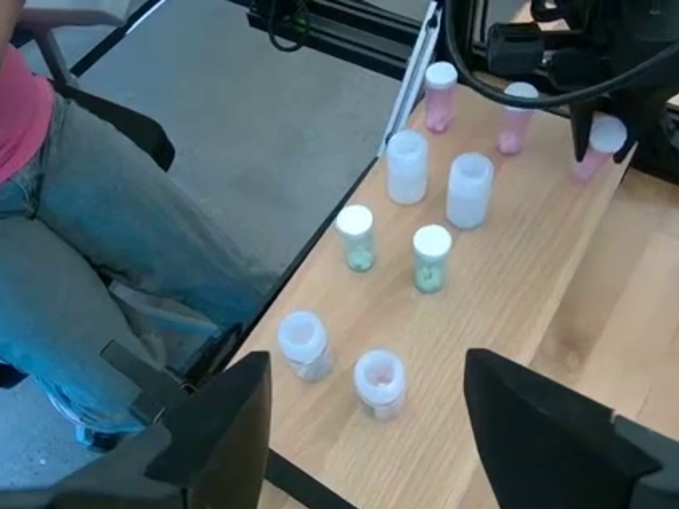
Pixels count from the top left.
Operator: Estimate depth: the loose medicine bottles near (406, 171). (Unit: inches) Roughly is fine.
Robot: 17
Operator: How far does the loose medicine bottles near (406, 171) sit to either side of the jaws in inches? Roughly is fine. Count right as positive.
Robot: 2
